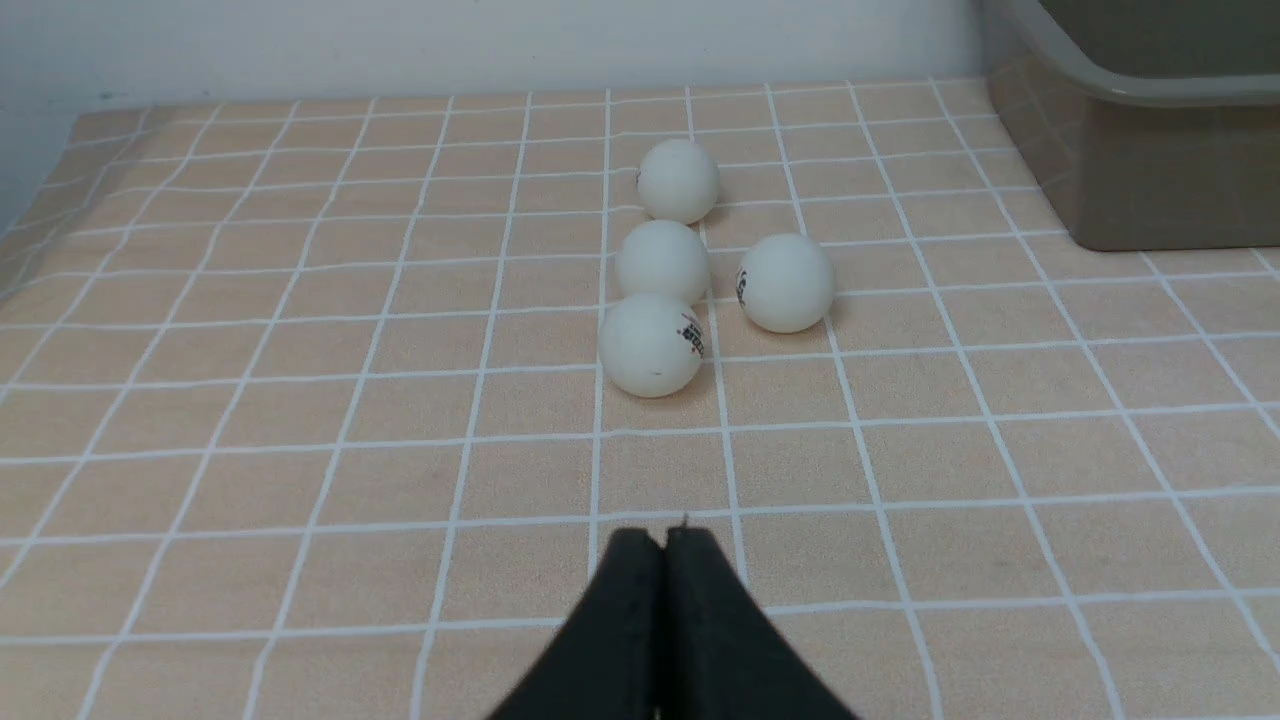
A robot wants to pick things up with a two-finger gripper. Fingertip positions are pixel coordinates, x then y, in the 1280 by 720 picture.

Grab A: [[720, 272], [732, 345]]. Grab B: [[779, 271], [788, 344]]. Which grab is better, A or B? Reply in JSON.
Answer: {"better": "B", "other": "slips"}

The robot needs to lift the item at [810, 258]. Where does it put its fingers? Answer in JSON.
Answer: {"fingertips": [[695, 312], [870, 296]]}

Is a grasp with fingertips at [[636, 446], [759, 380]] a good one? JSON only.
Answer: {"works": false, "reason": "misses"}

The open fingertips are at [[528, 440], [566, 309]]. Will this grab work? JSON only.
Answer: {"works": false, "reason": "misses"}

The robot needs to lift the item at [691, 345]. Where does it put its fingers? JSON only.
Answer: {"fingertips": [[598, 408], [717, 347]]}

